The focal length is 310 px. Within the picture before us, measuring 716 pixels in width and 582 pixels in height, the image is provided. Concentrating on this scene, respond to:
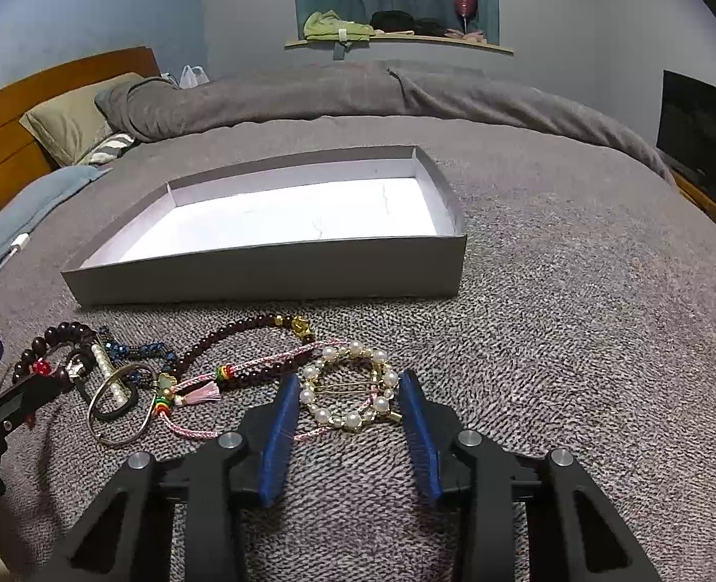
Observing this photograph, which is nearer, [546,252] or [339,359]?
[339,359]

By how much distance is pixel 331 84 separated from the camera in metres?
0.674

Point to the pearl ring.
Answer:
[351,394]

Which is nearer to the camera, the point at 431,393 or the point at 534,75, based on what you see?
the point at 431,393

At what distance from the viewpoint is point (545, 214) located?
9.50 inches

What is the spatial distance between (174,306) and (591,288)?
0.874ft

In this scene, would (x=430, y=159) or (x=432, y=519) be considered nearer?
(x=432, y=519)

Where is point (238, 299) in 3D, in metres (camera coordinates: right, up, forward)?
(-0.068, -0.004, 0.169)

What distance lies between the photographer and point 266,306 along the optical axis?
16.7 cm

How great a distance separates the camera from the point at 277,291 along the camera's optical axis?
0.537ft

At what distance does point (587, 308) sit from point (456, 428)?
4.91 inches

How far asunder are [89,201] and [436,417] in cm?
71.5

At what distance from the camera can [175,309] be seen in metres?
0.172

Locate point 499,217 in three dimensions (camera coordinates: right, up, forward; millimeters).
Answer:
(117, 62, 235)

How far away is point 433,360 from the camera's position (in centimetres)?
12.7

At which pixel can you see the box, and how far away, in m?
(270, 272), 0.156 m

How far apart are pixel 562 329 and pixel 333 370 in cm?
11.5

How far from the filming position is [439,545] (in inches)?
2.98

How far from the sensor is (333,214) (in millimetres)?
253
